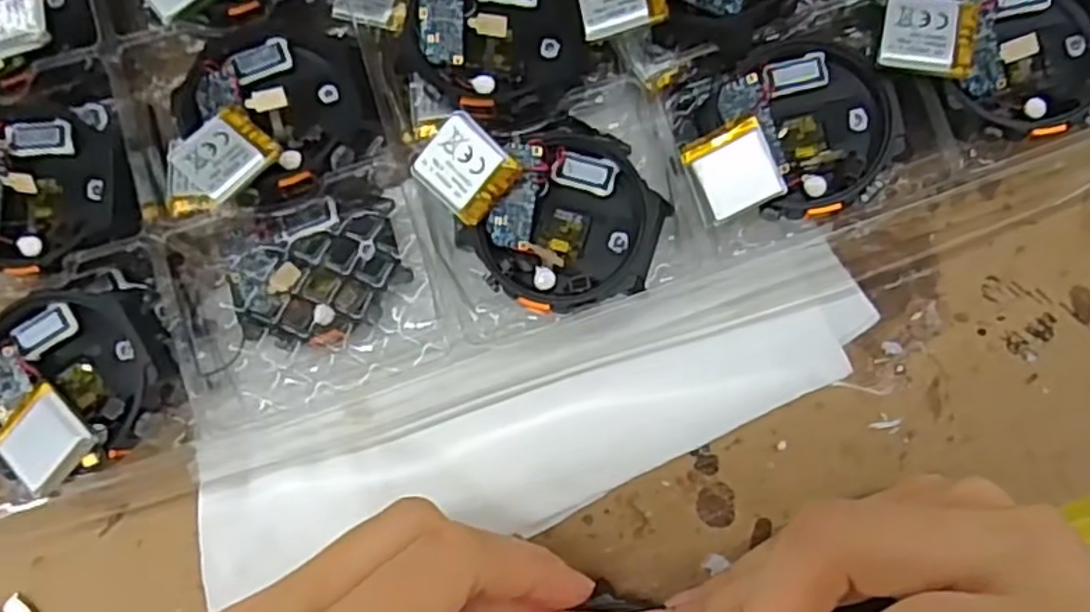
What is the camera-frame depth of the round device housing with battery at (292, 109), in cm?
22.7
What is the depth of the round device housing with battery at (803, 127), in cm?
21.2
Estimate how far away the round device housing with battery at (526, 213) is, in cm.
21.2
